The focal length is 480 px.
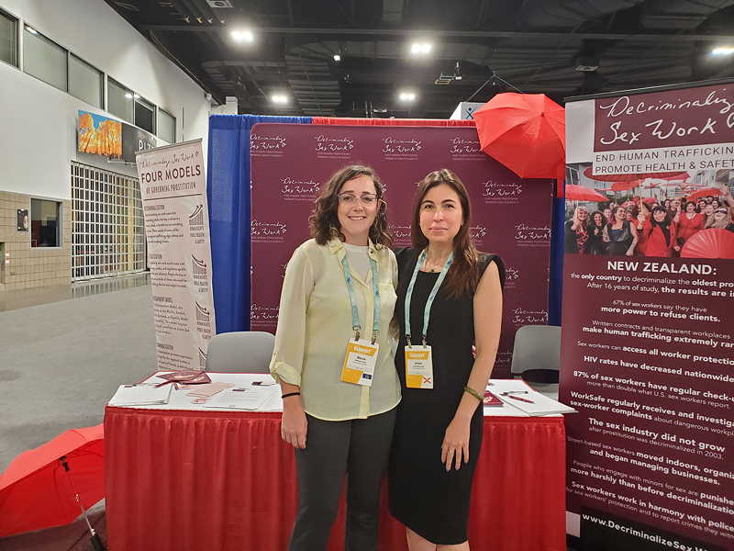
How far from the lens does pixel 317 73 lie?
10.9 metres

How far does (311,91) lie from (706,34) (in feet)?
26.9

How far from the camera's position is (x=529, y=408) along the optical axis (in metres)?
1.98

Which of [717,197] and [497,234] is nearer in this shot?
[717,197]

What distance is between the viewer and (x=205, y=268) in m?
3.71

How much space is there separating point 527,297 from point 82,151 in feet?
32.4

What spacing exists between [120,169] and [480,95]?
9.18 metres

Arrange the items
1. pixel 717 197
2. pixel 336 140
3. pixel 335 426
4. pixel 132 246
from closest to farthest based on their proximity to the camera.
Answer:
pixel 335 426 → pixel 717 197 → pixel 336 140 → pixel 132 246

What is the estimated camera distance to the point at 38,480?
6.38 ft

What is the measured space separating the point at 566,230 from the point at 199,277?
274 cm

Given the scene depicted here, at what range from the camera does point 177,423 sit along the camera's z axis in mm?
1876

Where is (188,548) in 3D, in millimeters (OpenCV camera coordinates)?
(-698, 1067, 1888)

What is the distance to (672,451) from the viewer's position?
1.91 m

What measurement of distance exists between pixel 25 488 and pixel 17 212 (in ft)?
28.2

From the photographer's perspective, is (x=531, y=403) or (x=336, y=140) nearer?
(x=531, y=403)

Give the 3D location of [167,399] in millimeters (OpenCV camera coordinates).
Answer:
(-822, 512, 1988)

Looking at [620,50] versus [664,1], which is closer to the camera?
[664,1]

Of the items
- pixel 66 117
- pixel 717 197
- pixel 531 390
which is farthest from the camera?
pixel 66 117

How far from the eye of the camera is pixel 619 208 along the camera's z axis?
6.48ft

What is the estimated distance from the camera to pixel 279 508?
1870mm

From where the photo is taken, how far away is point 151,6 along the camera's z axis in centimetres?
910

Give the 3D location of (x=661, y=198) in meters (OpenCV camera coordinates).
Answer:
(1.16, -0.30, 1.91)

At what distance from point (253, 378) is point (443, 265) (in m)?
1.30
